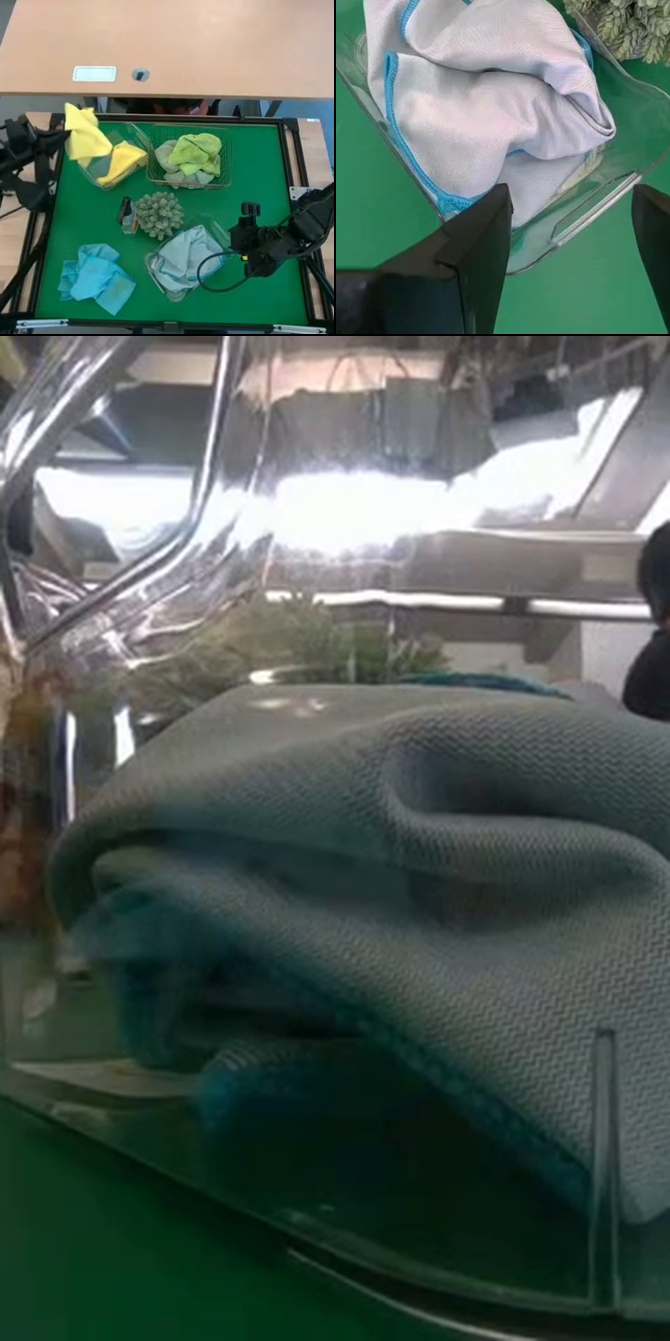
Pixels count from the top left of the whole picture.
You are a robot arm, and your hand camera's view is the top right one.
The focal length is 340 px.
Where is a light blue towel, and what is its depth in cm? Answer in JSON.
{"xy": [490, 83], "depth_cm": 26.0}
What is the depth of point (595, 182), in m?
0.318
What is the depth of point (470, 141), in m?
0.221
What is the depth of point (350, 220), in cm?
28.0
